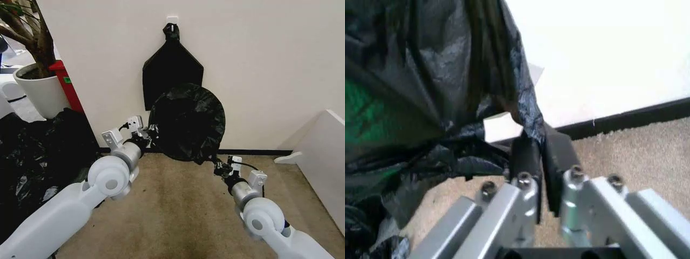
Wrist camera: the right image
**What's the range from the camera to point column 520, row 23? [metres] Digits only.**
0.439

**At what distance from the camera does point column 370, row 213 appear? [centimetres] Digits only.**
68.7

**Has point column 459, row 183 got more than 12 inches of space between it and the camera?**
yes

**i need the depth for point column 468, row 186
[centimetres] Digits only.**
68.9

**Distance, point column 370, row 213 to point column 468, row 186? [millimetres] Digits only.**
401

